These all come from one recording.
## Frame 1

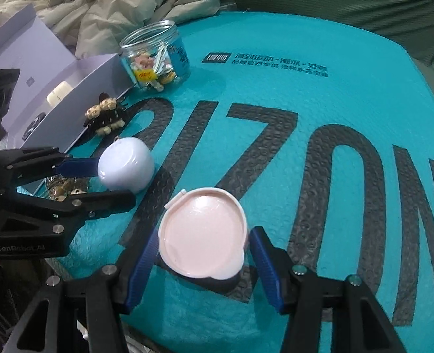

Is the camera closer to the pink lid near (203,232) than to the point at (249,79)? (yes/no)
Yes

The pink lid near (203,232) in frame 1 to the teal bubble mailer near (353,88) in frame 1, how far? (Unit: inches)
10 inches

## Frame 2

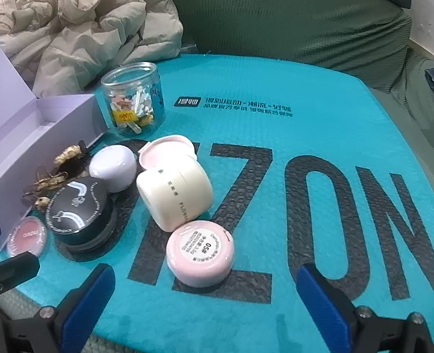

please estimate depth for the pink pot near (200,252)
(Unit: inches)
6 inches

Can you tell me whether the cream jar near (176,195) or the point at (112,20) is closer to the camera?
The cream jar near (176,195)

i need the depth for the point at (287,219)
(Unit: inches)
8 inches

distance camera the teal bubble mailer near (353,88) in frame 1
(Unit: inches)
8 inches

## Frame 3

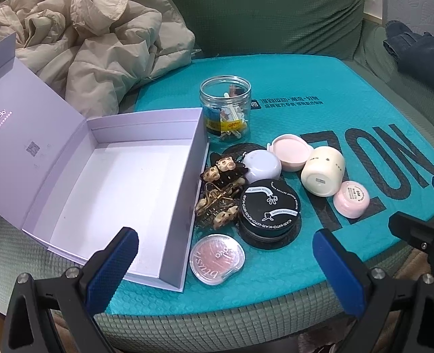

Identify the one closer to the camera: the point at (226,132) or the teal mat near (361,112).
The point at (226,132)

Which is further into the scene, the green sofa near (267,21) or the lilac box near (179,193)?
The green sofa

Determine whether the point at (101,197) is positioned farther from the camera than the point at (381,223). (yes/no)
Yes

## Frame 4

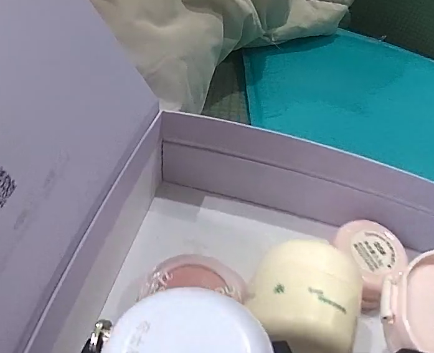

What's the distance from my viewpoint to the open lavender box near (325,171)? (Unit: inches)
9 inches

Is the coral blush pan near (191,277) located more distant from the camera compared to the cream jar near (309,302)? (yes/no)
Yes

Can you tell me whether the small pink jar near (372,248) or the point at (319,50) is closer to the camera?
The small pink jar near (372,248)

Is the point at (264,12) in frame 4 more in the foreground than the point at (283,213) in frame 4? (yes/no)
No

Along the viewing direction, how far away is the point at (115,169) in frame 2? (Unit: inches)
8 inches

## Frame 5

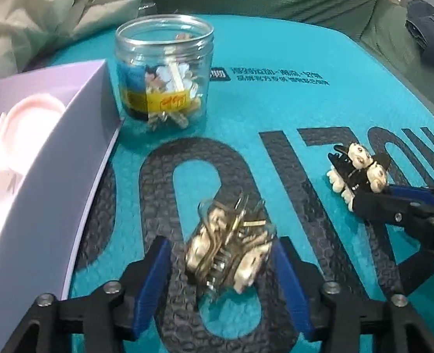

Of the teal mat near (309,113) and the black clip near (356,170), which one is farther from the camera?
The teal mat

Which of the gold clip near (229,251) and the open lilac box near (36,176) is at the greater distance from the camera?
The gold clip

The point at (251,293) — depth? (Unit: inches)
5 inches

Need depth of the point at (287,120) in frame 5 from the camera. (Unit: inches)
9 inches

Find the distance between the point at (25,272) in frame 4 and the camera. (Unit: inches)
5 inches

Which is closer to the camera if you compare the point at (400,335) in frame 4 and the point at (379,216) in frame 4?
The point at (400,335) in frame 4

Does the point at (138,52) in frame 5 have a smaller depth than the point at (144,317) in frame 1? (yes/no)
No

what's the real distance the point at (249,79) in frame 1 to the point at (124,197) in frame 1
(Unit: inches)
8 inches

